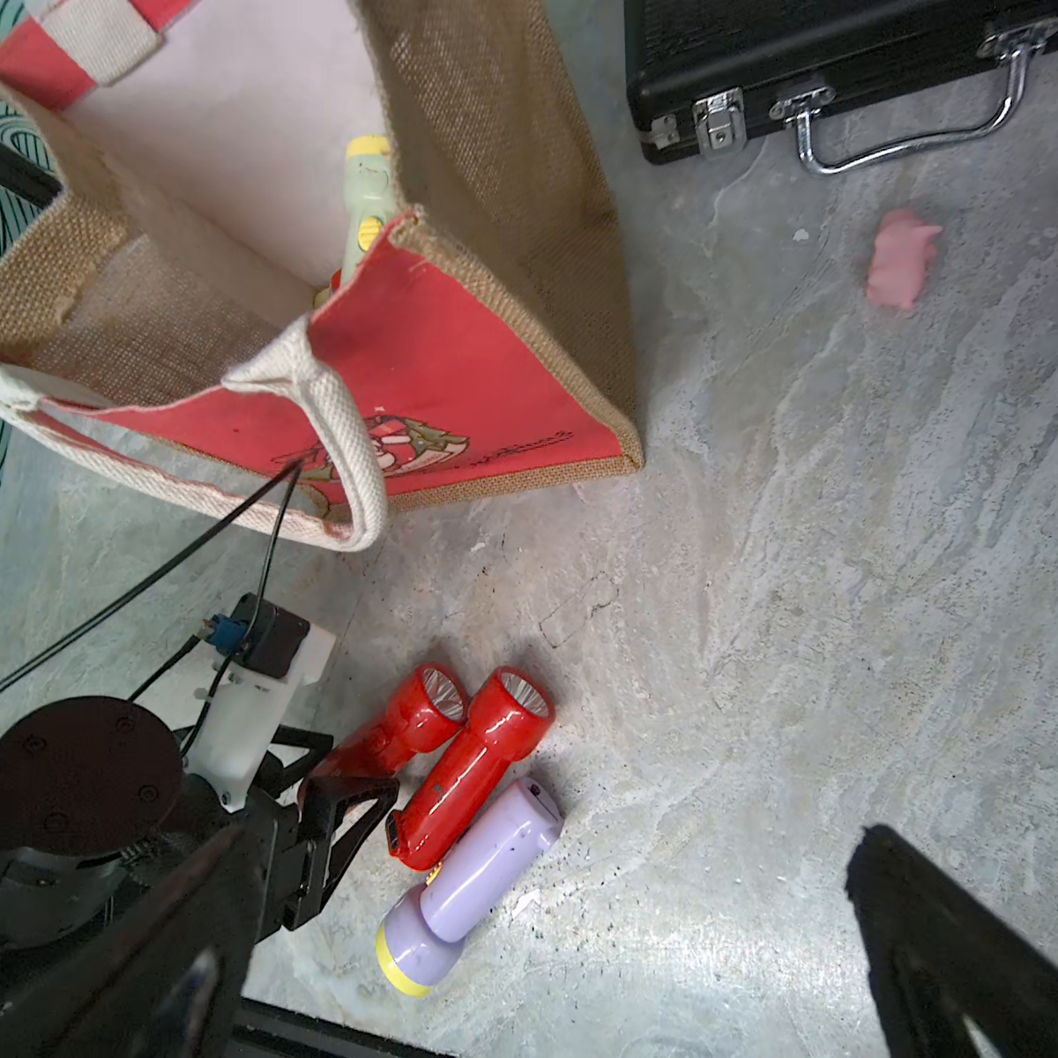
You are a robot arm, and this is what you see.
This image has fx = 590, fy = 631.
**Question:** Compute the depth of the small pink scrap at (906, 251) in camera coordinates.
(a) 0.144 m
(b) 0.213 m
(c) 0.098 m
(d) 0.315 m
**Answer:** (d)

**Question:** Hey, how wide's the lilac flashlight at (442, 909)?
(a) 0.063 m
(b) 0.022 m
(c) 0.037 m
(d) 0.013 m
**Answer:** (c)

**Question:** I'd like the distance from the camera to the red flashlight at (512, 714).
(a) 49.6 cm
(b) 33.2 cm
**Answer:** (b)

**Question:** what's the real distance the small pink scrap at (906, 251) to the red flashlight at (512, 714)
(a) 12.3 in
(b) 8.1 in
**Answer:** (a)

